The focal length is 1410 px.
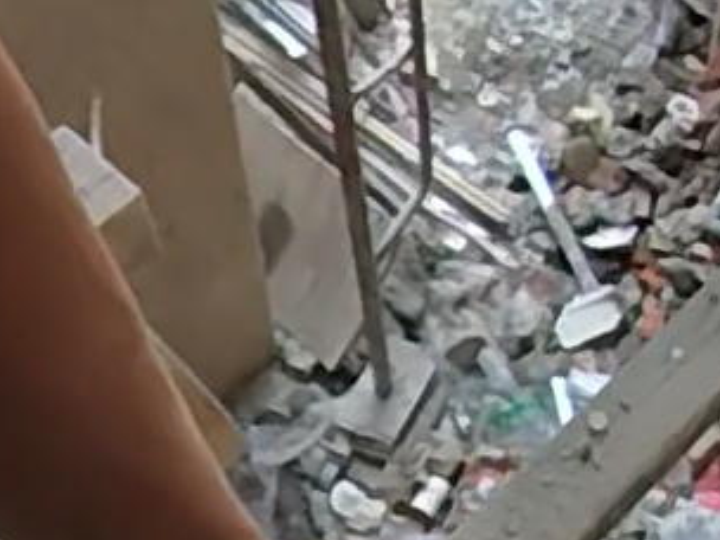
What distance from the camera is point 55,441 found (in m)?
0.342

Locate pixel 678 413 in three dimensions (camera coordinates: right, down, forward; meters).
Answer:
(0.131, 0.059, 0.568)

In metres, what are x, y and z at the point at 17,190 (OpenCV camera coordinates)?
(-0.072, -0.017, 0.307)

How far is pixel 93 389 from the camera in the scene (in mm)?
339

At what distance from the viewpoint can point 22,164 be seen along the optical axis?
12.12 inches

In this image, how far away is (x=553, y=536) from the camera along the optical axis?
55.0 cm

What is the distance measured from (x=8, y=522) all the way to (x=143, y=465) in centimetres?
3.9

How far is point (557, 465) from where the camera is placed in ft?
1.849

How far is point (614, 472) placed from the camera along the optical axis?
56.0cm

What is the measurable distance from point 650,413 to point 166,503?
262 millimetres

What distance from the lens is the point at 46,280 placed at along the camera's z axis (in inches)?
12.50

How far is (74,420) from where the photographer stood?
1.116ft

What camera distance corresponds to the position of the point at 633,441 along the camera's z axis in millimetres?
565

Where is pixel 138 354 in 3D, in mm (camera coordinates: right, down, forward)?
(-54, 21, 352)

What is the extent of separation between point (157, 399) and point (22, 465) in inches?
1.39
